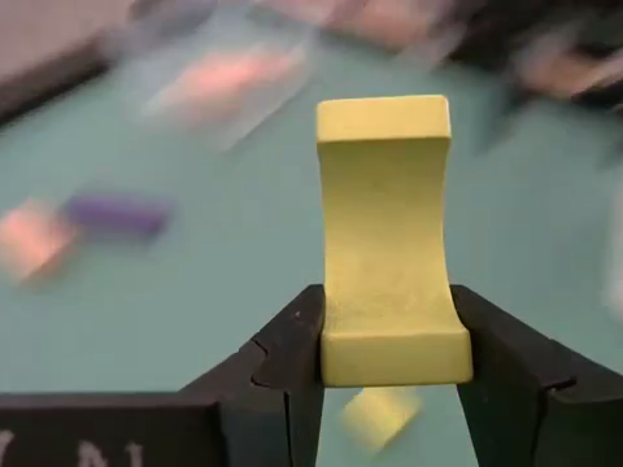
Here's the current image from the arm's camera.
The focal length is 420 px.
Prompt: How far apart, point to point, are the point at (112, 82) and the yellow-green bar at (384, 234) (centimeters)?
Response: approx 49.8 cm

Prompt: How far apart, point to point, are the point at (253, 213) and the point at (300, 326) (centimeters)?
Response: approx 29.9 cm

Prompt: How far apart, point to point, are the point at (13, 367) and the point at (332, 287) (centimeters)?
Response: approx 27.2 cm

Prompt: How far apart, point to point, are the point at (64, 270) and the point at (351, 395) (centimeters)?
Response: approx 22.9 cm

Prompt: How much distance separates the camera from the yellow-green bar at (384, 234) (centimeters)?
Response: I'd estimate 9.6 cm.

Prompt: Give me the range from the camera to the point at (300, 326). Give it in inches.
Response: Approximately 3.2 in.

